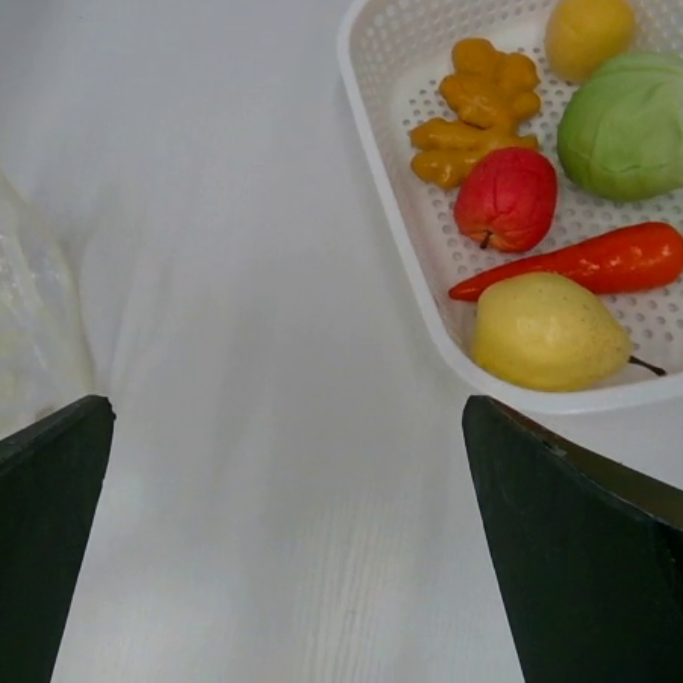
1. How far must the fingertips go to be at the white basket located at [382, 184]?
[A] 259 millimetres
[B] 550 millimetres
A
